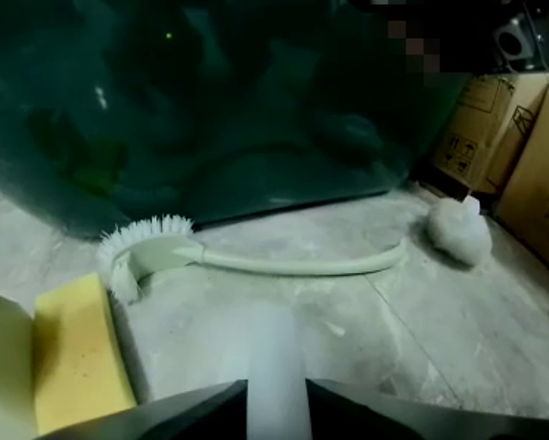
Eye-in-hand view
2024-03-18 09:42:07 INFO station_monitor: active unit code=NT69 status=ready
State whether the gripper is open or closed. It's unclear from this view whether the gripper is open or closed.
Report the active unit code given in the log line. The active unit code is NT69.
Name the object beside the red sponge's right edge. The sponge is yellow, and a brush is to its right.
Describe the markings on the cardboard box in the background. Dark printed symbols and lines.
Looking at this photo, what's the depth of pixel (222, 332) in centimetres? 17.1
